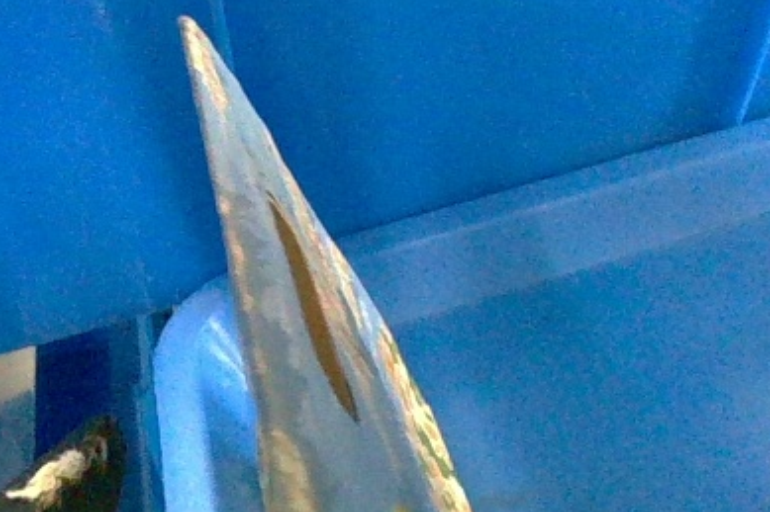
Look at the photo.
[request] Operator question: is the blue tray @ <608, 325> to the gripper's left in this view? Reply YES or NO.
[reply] NO
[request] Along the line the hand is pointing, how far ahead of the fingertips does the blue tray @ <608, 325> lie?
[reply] Still 159 mm.
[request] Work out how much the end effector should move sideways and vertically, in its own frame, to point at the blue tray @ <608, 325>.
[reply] Go 72 mm right and 95 mm down.
